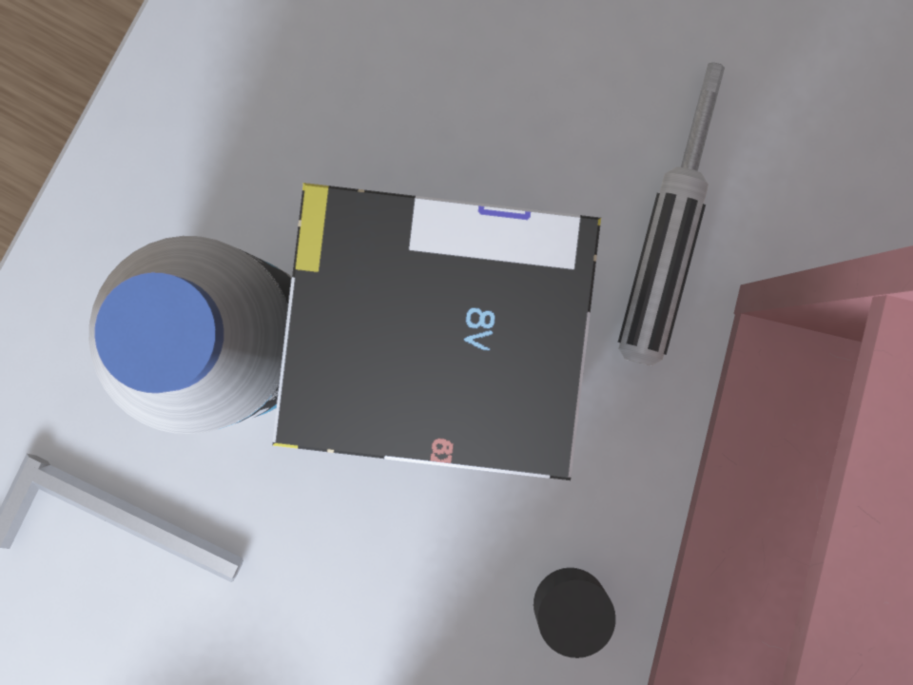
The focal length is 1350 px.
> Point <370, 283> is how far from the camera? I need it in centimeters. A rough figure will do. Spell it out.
thirty-five centimetres
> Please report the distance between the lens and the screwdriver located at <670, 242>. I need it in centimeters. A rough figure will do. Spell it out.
forty-six centimetres
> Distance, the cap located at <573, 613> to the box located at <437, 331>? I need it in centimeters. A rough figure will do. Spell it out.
fourteen centimetres
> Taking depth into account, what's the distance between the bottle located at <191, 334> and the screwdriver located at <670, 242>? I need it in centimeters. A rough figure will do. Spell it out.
nineteen centimetres
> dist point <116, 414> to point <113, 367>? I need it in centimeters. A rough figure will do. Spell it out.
fourteen centimetres
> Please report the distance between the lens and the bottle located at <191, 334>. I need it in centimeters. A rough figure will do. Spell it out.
thirty-four centimetres
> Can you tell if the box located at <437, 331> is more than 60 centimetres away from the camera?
nope
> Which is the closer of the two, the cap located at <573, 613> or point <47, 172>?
the cap located at <573, 613>
